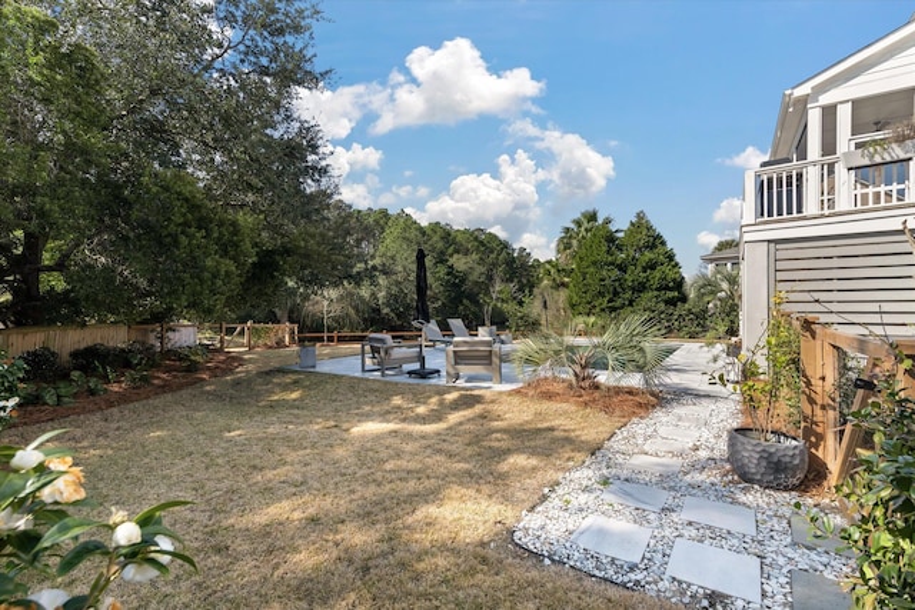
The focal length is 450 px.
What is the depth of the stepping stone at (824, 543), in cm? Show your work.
Endpoints: (790, 519), (853, 557)
True size ≈ 45.4 cm
Apparent size = √((853 − 790)² + (557 − 519)²) = 74 px
Distance = focal length × true size / apparent size = 450 × 45.4 / 74 = 276.1 cm
